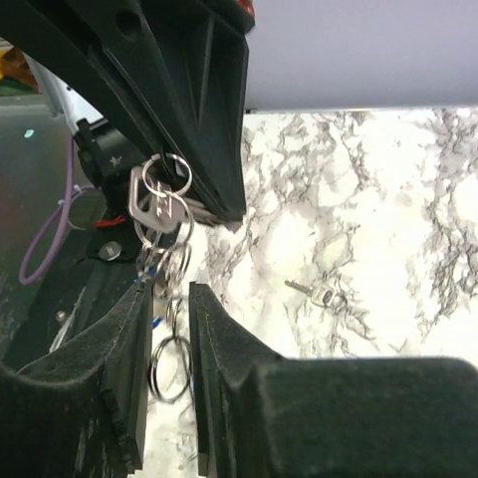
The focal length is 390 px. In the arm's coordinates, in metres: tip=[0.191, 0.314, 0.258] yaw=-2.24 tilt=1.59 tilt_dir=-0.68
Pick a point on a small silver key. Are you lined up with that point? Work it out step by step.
Small silver key: at (322, 296)
Spot straight below the gripper: (229, 453)
Offset right in the image ~ 0.110 m
Offset up in the image ~ 0.144 m
Image right, in the arm's axes = (cos(yaw), sin(yaw)) = (cos(-2.24), sin(-2.24)) = (-0.620, -0.784)
Image up, in the arm's axes = (-sin(yaw), cos(yaw)) = (0.784, -0.620)
Move = offset right * image right + offset up * image up = 0.110 * (-0.620, -0.784) + 0.144 * (0.784, -0.620) = (0.045, -0.176) m
New position = tip + move = (0.191, 0.314) + (0.045, -0.176) = (0.236, 0.138) m
Length of the move = sqrt(0.045**2 + (-0.176)**2) = 0.182 m
Lined up (within 0.02 m)? 0.182 >= 0.02, so no
